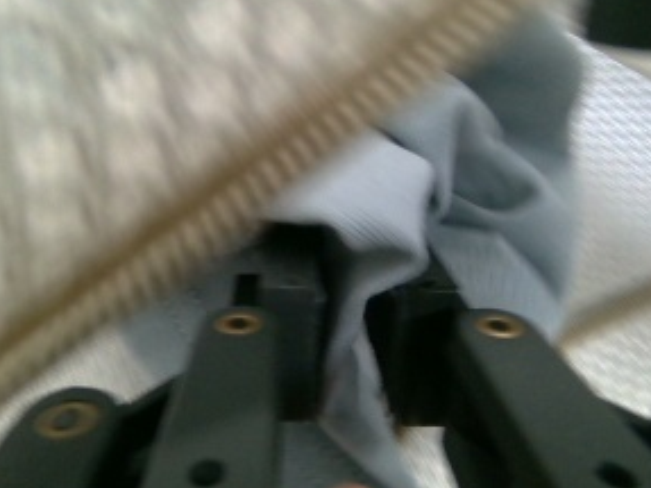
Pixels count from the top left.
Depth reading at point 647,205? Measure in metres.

Roughly 0.163 meters

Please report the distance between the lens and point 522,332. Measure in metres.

Roughly 0.077 meters

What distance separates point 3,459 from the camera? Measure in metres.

Roughly 0.052 meters

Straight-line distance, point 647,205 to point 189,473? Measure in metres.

Roughly 0.166 meters

